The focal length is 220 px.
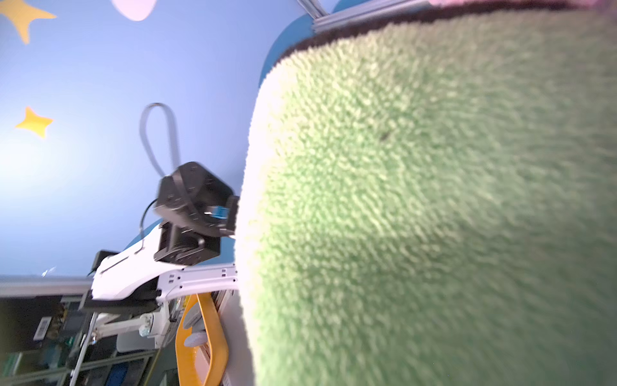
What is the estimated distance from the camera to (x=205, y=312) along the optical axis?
0.908 meters

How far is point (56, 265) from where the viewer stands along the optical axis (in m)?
0.630

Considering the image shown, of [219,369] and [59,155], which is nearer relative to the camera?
[59,155]

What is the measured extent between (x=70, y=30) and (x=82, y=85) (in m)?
0.109

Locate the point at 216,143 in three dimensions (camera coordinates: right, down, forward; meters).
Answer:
(-0.321, -0.142, 0.764)

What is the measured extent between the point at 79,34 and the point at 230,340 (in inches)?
38.27

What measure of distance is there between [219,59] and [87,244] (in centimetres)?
66.6

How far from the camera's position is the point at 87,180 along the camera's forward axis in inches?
23.72

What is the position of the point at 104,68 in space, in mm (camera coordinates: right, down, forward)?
(-514, -280, 545)

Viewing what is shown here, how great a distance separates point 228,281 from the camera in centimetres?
51.5

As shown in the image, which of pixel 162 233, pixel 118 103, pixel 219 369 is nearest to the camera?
pixel 162 233

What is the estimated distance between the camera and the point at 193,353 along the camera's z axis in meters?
0.990

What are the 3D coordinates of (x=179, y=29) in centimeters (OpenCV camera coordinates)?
(-35.8, -40.9, 60.2)

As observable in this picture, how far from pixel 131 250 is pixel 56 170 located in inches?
16.41

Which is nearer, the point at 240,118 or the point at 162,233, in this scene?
the point at 162,233

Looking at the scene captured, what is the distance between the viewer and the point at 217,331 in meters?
0.851

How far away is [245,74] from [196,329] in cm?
103.8

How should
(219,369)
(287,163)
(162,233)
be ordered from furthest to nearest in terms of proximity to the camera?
(219,369), (162,233), (287,163)

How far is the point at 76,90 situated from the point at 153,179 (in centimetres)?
26.6

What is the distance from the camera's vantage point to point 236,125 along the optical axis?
781mm

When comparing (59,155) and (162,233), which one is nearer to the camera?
(162,233)

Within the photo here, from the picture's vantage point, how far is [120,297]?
0.389 m

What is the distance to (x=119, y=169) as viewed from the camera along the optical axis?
634 mm
